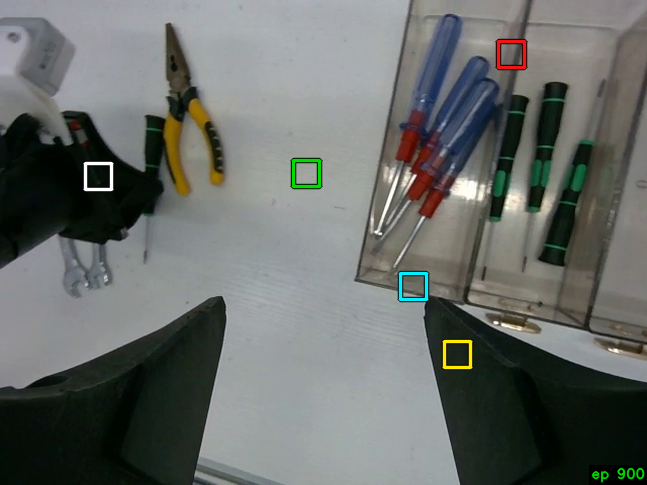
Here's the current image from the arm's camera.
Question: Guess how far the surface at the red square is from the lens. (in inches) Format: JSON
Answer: {"value_in": 12.4}

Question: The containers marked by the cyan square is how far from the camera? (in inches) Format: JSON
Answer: {"value_in": 13.5}

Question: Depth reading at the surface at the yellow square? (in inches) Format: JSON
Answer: {"value_in": 4.4}

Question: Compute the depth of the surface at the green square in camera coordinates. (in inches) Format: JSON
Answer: {"value_in": 14.2}

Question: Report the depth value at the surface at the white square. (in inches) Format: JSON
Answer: {"value_in": 11.5}

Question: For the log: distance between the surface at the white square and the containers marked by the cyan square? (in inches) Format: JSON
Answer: {"value_in": 10.4}

